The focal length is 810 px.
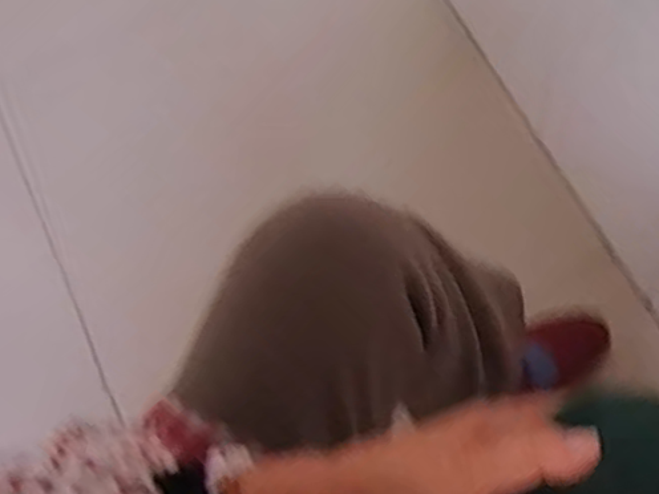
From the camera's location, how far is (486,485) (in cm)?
35.2

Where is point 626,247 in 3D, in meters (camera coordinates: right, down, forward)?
(0.352, 0.000, 0.927)

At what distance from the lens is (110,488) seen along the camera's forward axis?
36.3 centimetres

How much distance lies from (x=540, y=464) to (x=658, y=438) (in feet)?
0.209

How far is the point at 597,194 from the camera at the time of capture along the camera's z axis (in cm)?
98.1

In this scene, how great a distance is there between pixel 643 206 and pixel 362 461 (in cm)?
60.0

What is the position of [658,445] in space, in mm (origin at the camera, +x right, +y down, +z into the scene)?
(154, 93, 359)

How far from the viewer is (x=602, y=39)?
0.796 metres

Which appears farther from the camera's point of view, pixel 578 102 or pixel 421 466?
pixel 578 102

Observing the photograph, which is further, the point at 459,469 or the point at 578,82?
the point at 578,82

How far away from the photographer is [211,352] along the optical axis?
20.40 inches

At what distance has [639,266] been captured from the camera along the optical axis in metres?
0.901

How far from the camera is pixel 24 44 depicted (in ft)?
3.981

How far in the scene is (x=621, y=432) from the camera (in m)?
0.375

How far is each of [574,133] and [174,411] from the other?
651 mm

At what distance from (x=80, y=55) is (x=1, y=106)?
129mm

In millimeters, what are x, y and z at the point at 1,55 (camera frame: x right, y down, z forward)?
(-432, -255, 1202)

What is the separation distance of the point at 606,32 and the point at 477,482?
1.873 ft

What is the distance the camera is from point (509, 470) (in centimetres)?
35.0

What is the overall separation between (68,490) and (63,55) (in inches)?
38.54

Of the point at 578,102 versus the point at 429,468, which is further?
the point at 578,102
